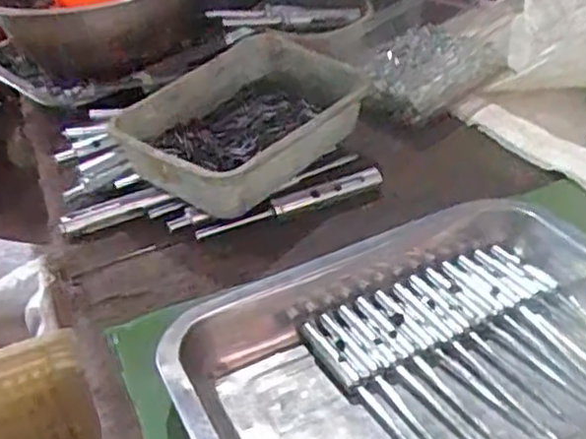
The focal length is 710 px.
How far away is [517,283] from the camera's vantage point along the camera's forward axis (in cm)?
43.5

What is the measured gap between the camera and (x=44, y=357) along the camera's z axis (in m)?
0.830

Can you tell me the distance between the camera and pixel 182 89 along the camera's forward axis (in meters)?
0.548

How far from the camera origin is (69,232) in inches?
20.30

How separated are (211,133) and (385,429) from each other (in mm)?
302

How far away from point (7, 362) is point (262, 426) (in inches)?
22.10

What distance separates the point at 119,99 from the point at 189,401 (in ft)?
1.137

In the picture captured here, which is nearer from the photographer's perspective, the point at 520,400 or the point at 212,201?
the point at 520,400

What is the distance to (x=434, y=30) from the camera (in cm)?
71.1

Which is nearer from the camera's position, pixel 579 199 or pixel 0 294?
pixel 579 199

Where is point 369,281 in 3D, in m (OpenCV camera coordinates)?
(0.048, 0.039, 0.447)

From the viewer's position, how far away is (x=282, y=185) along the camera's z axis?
530 millimetres

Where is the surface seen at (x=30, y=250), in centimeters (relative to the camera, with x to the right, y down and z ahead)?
(-39.9, 4.7, 107.4)

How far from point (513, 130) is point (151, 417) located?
0.376 m

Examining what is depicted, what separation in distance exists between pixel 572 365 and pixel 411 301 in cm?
9.5

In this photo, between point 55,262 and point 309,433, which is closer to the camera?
point 309,433

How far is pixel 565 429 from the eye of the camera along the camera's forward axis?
1.181ft

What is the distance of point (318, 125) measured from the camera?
51.2cm

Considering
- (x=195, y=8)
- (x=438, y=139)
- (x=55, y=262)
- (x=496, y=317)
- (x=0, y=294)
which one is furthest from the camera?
(x=0, y=294)

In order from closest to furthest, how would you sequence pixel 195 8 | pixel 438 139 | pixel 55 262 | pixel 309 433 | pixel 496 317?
pixel 309 433
pixel 496 317
pixel 55 262
pixel 438 139
pixel 195 8

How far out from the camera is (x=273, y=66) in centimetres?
61.2

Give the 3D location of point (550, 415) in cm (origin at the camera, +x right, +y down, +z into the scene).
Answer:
(13.2, 10.1, 36.8)

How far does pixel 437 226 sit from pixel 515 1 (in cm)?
33.6
